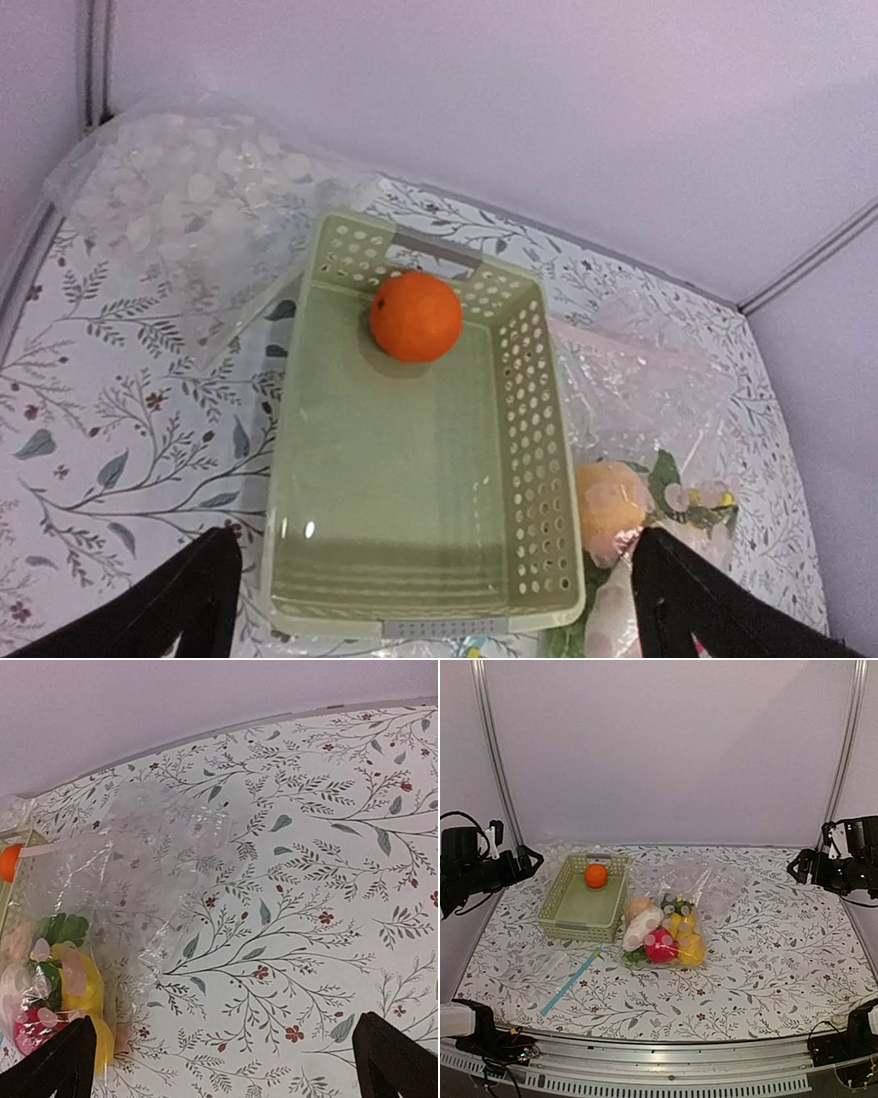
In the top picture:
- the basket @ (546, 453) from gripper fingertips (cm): 27.1
